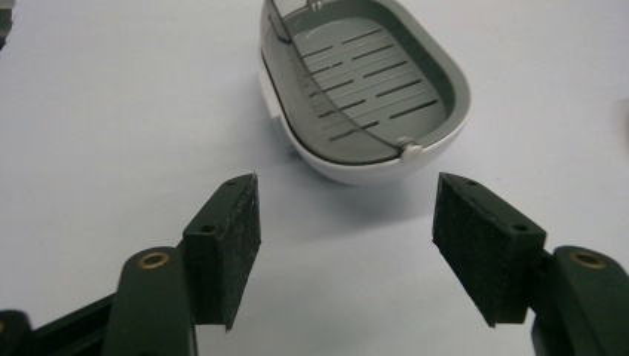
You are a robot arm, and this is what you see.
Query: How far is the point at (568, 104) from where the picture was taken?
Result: 24.3 cm
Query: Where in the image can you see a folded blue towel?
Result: not found
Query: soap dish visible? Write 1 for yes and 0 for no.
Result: 1
